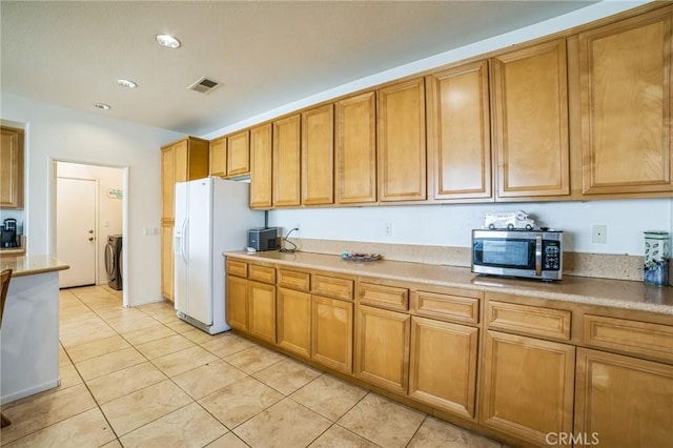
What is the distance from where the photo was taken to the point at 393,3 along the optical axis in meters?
1.82

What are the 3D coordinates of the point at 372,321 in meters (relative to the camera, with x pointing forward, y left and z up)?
(2.07, -0.26, -0.71)

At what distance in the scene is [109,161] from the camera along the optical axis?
155 inches

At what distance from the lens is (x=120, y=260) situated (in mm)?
4977

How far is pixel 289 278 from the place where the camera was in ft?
8.45

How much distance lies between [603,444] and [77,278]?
7.11 metres

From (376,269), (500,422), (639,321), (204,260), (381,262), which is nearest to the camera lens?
(639,321)

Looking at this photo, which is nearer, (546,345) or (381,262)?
(546,345)

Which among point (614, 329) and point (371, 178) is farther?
point (371, 178)

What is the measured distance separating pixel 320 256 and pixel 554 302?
6.47ft

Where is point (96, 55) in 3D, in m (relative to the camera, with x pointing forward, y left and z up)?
(2.39, 2.02, 1.42)

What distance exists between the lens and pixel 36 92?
10.2 feet

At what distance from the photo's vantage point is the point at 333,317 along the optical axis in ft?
7.48

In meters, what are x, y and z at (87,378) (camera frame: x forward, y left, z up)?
(2.31, 2.02, -1.25)

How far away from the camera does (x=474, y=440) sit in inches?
66.1

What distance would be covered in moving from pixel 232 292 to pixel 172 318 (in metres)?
1.23

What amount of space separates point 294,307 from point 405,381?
110 cm

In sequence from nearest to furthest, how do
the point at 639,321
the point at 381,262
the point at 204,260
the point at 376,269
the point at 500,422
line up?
the point at 639,321
the point at 500,422
the point at 376,269
the point at 381,262
the point at 204,260

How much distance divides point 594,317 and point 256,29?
8.86ft

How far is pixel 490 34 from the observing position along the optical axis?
7.00 feet

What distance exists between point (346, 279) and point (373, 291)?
25 centimetres

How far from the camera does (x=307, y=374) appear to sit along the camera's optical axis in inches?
94.3

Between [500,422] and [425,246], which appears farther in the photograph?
[425,246]
